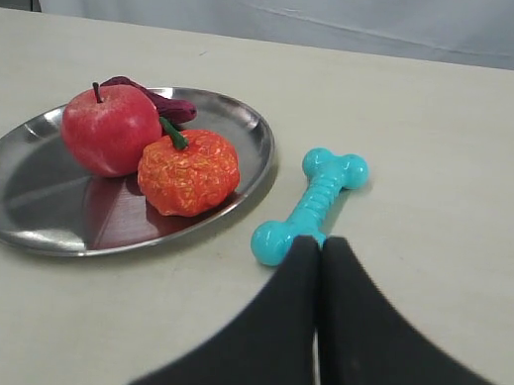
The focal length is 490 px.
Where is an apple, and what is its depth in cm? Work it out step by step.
Position in the image: (110, 124)
Opposite edges: (82, 166), (136, 88)
Size in pixels = sqrt((136 - 82)^2 + (166 - 88)^2) = 95 px
Real size ≈ 7.8 cm
Depth = focal length * real size / size in pixels = 490 * 7.8 / 95 = 40.2 cm
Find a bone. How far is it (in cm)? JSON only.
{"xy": [331, 173], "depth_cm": 39.6}
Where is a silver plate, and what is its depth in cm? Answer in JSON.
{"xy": [57, 211], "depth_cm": 38.6}
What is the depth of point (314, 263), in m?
0.100
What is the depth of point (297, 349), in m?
0.068
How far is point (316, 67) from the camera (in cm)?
64.4
